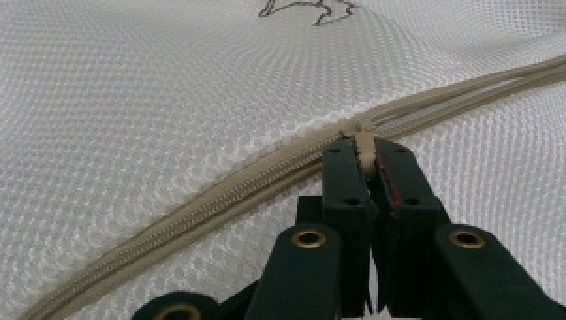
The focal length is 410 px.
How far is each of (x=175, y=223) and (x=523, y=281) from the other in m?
0.093

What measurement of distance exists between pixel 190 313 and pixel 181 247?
66mm

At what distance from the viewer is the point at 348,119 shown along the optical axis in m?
0.152

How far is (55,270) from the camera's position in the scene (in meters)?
0.114

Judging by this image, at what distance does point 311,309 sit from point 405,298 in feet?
0.097

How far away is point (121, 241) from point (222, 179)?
0.109ft

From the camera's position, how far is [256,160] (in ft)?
0.439

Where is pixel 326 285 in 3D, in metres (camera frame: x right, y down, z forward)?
(0.007, 0.019, 0.063)

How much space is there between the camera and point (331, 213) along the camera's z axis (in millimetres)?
80

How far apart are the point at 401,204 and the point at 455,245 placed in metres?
0.013

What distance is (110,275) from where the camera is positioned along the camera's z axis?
0.117 m

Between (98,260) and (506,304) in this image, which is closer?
(506,304)

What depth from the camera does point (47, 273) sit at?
11.4 cm

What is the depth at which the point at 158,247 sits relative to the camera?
123 mm

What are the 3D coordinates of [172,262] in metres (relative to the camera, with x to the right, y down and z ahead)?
(-0.032, 0.030, 0.124)

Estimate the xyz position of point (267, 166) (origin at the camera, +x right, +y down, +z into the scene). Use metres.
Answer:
(-0.004, 0.002, 0.132)

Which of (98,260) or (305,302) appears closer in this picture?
(305,302)

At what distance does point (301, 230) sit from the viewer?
0.248ft

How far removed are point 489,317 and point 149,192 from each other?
98 mm

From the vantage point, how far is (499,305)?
0.054 metres
